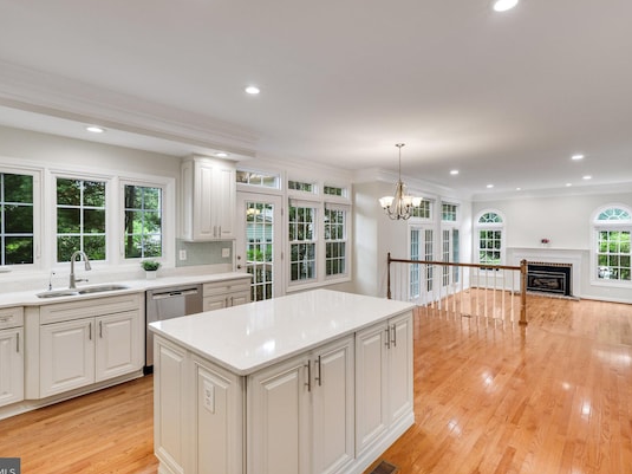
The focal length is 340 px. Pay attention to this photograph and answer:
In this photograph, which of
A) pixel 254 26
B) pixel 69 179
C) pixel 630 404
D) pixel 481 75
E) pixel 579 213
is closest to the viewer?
pixel 254 26

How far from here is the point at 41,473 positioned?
2.09m

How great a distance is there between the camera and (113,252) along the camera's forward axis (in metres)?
3.73

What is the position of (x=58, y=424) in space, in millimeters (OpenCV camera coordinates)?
(-1953, 1423, 2626)

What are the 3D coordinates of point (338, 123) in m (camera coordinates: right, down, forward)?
(0.23, -1.18, 3.55)

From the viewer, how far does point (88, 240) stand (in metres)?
3.58

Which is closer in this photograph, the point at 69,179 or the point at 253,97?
the point at 253,97

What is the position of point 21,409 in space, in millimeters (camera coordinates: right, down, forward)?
(-2374, 1390, 2792)

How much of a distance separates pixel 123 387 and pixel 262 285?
7.03ft

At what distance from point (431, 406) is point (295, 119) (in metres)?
2.90

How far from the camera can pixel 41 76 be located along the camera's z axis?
2492 mm

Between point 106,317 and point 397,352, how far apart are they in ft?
8.47

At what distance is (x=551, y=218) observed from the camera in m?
8.47

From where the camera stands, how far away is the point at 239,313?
2307 mm

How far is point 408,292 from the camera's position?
679 centimetres

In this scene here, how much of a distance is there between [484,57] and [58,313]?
12.3 feet

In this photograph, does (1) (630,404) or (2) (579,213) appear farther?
(2) (579,213)

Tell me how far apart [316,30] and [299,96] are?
0.96 meters

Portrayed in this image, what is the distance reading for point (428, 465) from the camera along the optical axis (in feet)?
7.11

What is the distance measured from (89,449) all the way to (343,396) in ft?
5.90

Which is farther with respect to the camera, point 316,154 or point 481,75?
point 316,154

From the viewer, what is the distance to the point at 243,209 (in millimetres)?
4735

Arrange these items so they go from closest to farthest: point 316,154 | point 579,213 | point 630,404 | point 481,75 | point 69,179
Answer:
point 481,75, point 630,404, point 69,179, point 316,154, point 579,213
